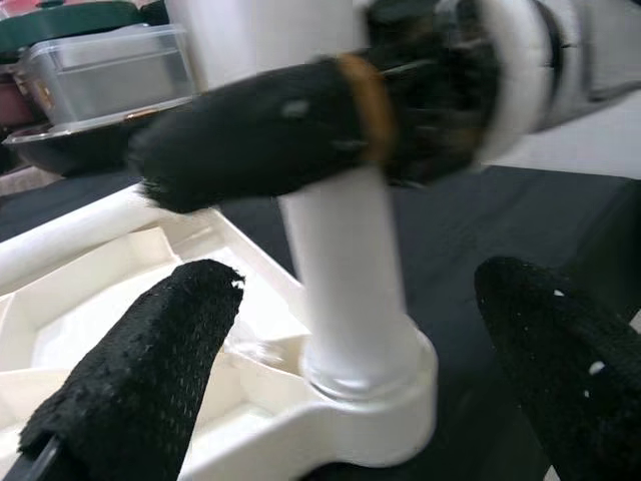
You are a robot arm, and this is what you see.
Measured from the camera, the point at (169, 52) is 79.0 cm away.
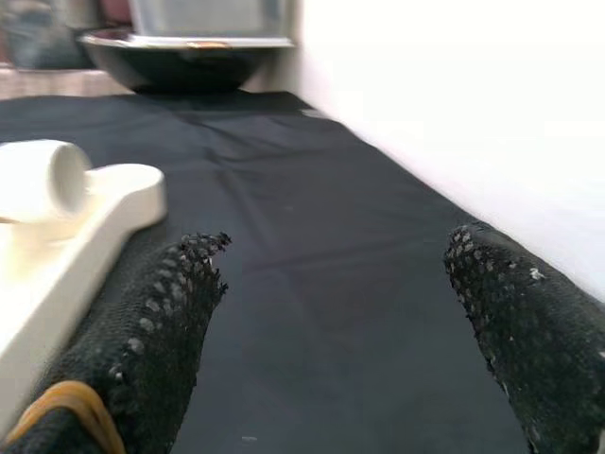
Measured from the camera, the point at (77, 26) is 88.5 cm away.
